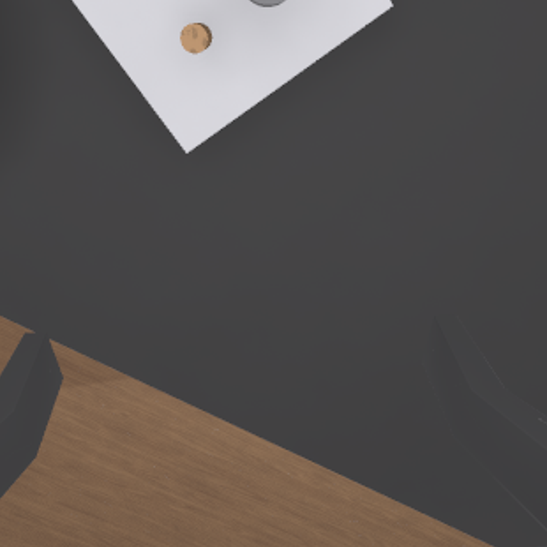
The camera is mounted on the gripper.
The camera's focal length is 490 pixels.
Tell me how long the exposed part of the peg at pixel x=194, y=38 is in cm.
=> 2
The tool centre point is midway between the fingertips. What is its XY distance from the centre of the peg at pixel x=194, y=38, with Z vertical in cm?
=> 7
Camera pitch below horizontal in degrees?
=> 62
